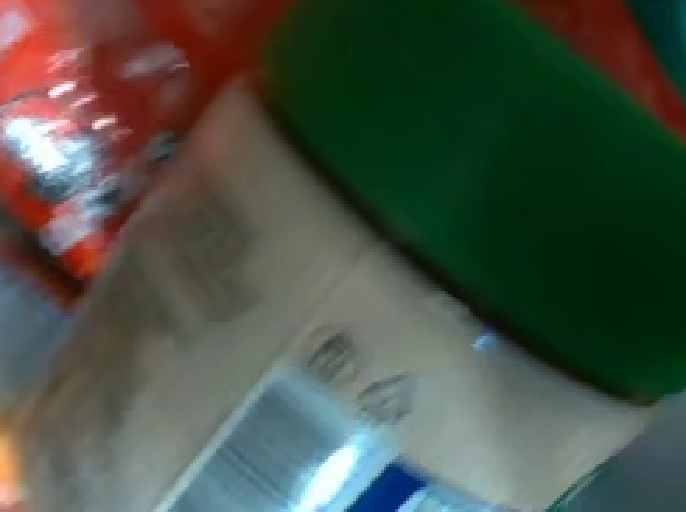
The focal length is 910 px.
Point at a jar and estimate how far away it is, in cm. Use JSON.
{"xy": [368, 356], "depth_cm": 8.7}
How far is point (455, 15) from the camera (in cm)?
8.5
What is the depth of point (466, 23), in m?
0.084
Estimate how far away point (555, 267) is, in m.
0.085
